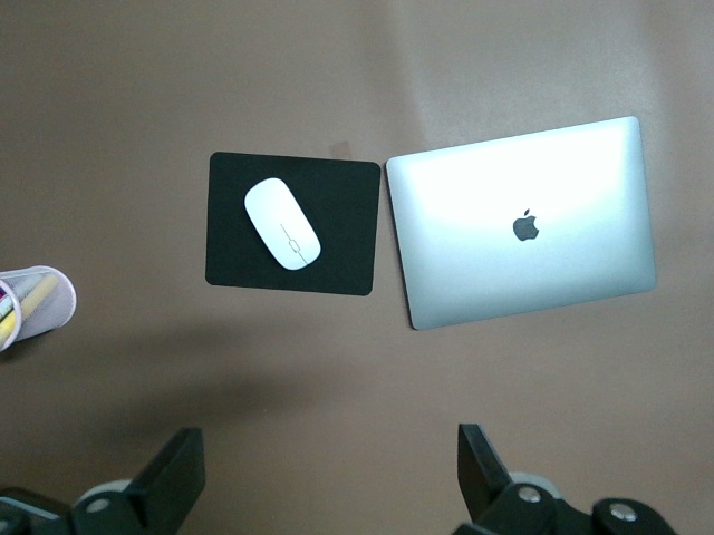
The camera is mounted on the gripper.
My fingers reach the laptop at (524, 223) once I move 20.6 cm to the right, 9.0 cm up and 36.1 cm forward.
